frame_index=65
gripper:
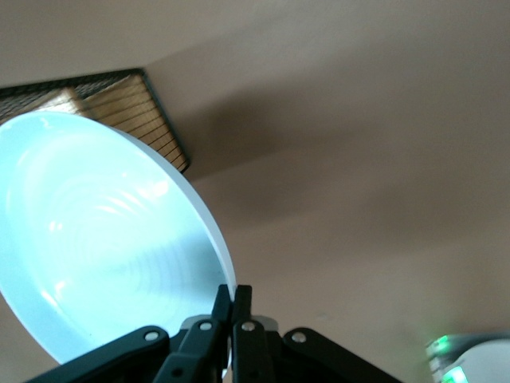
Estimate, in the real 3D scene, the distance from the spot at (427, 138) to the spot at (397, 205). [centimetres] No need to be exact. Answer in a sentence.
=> The vector from the spot at (427, 138) to the spot at (397, 205) has a length of 11 centimetres.
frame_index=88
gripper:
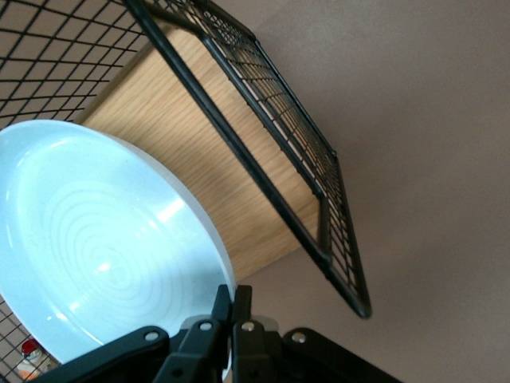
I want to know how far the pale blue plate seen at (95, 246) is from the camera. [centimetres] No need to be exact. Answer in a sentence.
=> Relative to the camera, the pale blue plate seen at (95, 246) sits at a depth of 18 centimetres.
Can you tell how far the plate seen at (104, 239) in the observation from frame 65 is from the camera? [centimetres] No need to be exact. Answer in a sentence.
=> The z-distance from the camera to the plate seen at (104, 239) in the observation from frame 65 is 17 centimetres.
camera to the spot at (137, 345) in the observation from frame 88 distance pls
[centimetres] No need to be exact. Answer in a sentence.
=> The photo places the spot at (137, 345) in the observation from frame 88 at a depth of 10 centimetres.
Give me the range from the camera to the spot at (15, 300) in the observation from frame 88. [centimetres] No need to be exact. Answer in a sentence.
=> From where the picture was taken, the spot at (15, 300) in the observation from frame 88 is about 19 centimetres away.
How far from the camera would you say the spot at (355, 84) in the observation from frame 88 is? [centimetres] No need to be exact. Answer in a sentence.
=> Seen from the camera, the spot at (355, 84) in the observation from frame 88 lies at a depth of 31 centimetres.
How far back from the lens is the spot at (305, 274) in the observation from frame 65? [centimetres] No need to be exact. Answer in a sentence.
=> Looking through the camera, the spot at (305, 274) in the observation from frame 65 is about 56 centimetres away.
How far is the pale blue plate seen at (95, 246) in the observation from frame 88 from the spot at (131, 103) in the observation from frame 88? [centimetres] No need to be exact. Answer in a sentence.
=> distance from the pale blue plate seen at (95, 246) in the observation from frame 88 to the spot at (131, 103) in the observation from frame 88 is roughly 9 centimetres
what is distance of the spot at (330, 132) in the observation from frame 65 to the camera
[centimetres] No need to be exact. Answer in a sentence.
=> From the lens, the spot at (330, 132) in the observation from frame 65 is about 44 centimetres away.
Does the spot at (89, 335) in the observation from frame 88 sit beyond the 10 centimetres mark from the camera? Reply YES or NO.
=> YES
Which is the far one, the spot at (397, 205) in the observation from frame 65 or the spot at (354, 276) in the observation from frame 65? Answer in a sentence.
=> Between the spot at (397, 205) in the observation from frame 65 and the spot at (354, 276) in the observation from frame 65, the greater distance from the camera belongs to the spot at (354, 276) in the observation from frame 65.
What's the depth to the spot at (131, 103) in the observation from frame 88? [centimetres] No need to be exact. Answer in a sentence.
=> Measured from the camera, the spot at (131, 103) in the observation from frame 88 is 18 centimetres away.
